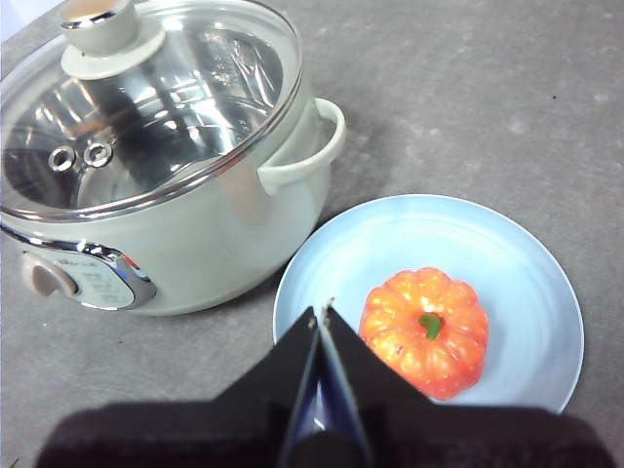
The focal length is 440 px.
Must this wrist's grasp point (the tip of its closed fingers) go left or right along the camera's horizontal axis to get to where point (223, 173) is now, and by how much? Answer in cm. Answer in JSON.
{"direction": "left", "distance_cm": 5.4}

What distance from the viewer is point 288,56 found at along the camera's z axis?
305mm

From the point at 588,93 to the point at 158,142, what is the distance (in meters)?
0.414

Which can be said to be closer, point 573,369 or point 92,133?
point 573,369

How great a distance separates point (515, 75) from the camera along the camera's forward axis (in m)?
0.456

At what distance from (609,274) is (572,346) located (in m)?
0.079

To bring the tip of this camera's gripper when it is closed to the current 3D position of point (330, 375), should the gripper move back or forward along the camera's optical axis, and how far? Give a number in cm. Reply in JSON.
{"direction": "back", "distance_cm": 3.3}

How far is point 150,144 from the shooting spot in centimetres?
41.2

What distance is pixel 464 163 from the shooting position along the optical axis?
39.8cm

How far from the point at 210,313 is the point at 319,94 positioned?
275 mm

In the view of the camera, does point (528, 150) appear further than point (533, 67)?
No

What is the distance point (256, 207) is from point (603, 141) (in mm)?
315

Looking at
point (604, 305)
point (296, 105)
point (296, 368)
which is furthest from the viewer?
point (604, 305)

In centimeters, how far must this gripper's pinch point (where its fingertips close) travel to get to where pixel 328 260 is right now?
21.4

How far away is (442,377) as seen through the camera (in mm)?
246

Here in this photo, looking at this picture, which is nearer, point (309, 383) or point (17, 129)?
point (309, 383)

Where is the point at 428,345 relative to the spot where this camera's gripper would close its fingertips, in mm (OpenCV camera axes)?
(62, 38, 116)

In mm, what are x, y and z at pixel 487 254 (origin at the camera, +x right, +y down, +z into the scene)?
(126, 17, 333)

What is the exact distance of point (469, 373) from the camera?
24.8 centimetres

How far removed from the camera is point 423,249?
34.9 cm

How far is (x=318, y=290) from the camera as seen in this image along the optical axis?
33.8cm

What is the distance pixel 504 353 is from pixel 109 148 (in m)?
0.274

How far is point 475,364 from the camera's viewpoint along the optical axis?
249 mm

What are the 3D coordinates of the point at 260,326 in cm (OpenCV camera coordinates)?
(-4.5, 7.2, 33.6)

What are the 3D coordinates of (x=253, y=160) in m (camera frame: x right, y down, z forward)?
(-0.039, -0.043, 0.259)

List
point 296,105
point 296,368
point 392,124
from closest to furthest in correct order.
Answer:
point 296,368 → point 296,105 → point 392,124

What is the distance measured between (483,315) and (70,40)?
0.976 ft
